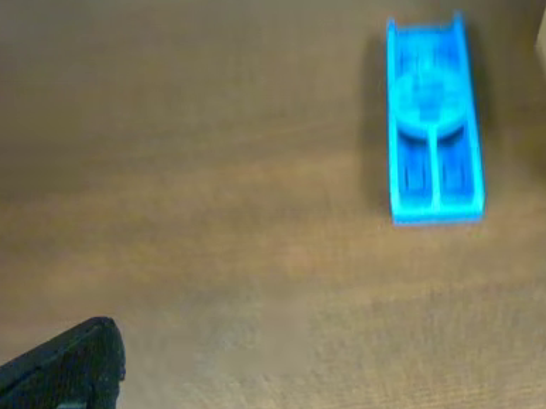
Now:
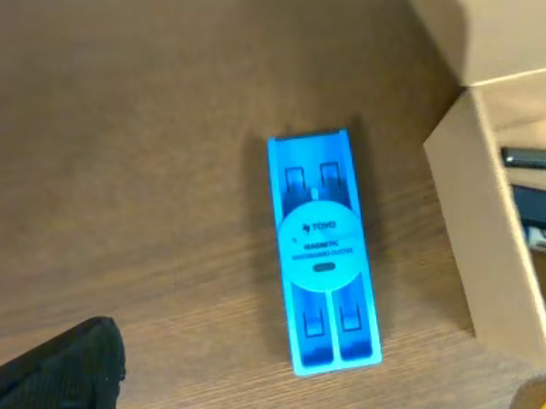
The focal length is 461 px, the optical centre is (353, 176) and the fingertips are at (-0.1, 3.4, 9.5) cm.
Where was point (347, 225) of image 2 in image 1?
[455, 85]
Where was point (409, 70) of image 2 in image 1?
out of view
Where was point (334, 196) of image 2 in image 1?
[444, 67]
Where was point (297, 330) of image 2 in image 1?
[398, 171]
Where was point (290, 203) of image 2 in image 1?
[403, 69]
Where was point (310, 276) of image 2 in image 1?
[416, 123]
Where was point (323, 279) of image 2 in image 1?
[428, 125]
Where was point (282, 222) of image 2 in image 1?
[393, 82]
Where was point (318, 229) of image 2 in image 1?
[427, 89]
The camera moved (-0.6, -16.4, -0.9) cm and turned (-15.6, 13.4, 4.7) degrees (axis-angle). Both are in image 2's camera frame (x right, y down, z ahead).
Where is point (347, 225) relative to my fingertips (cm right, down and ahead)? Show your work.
In image 1: (455, 85)
Lens distortion: small
Corrected for the turn = (455, 85) rotated by (15.6, -13.4, -4.7) degrees = (336, -57)
Parallax in y = -57 - 225 = -282 px
Pixels from centre = -57 - 176 = -233 px
Depth = (focal length * move down - pixels from centre * move ahead) / parallax = (461 * (-16.4) - (-233) * (-0.9)) / (-282) = (-7560.4 - 209.7) / (-282) = -7770.1 / (-282) = 27.6 cm
Right of the camera = (x - centre x) * depth / focal length = (347 - 353) * 27.6 / 461 = -0.4 cm
Down from the camera = (y - centre y) * depth / focal length = (225 - 176) * 27.6 / 461 = 2.9 cm
From the fingertips = (right, down, depth) - fingertips = (-0.4, 2.9, 27.6) - (-0.1, 3.4, 9.5) = (-0.3, -0.5, 18.1) cm
Is that point where the fingertips would close? no
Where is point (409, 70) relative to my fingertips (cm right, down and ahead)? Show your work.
In image 1: out of view, so can't triangulate
Depth by eye ~ 32.3 cm
Right of the camera = (x - centre x) * depth / focal length = (409 - 353) * 32.3 / 461 = 3.9 cm
Down from the camera = (y - centre y) * depth / focal length = (70 - 176) * 32.3 / 461 = -7.4 cm
From the fingertips = (right, down, depth) - fingertips = (3.9, -7.4, 32.3) - (-0.1, 3.4, 9.5) = (4.0, -10.8, 22.8) cm
Is that point where the fingertips would close? no
